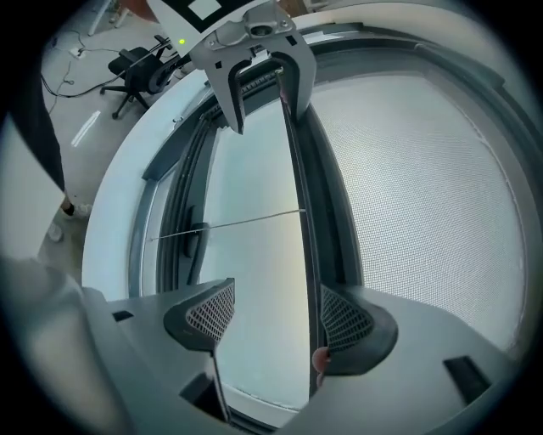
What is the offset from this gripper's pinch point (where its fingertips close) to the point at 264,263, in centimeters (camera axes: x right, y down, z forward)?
(-0.8, 1.9, 9.1)

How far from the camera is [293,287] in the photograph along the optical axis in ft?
0.555

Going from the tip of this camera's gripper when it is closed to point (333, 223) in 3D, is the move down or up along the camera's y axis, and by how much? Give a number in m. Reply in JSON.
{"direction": "up", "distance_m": 0.050}

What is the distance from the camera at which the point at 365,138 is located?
17.2 centimetres

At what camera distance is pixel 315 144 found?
0.359 feet

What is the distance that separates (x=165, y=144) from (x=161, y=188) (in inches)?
12.35

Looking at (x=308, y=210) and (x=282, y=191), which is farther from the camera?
(x=282, y=191)

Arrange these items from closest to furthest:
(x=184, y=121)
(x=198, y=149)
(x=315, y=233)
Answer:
(x=315, y=233) < (x=198, y=149) < (x=184, y=121)

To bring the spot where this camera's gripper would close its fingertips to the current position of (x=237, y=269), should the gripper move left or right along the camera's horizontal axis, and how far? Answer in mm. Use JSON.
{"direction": "left", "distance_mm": 57}

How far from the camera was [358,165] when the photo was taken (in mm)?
169

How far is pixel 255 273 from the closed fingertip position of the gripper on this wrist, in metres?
0.103

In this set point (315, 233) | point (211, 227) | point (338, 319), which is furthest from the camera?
point (211, 227)

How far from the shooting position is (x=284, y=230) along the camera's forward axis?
0.197 metres

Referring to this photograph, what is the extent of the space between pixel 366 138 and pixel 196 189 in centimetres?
38.9

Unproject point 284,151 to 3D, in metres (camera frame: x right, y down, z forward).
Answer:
(0.022, -0.134, 0.238)

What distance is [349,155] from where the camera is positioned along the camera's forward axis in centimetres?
17.9

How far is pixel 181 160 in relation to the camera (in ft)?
0.997

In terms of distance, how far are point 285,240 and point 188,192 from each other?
0.265 meters

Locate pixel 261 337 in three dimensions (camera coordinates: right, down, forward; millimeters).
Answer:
(-19, 196, 165)

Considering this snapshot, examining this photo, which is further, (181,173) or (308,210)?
(181,173)

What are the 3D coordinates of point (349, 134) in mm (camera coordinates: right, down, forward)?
(136, -151, 186)

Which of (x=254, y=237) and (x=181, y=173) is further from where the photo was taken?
(x=181, y=173)

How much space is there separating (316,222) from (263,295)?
154 mm

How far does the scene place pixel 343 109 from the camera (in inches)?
8.01

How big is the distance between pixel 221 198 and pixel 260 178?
0.345ft

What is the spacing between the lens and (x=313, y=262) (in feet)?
0.302

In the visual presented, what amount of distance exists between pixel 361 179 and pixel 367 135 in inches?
3.74
